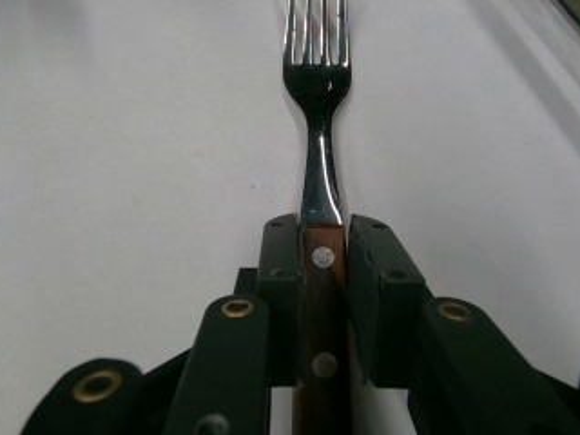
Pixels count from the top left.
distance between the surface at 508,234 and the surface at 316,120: 2.7 inches.
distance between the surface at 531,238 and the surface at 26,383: 5.7 inches.
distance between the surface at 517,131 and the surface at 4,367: 6.6 inches.
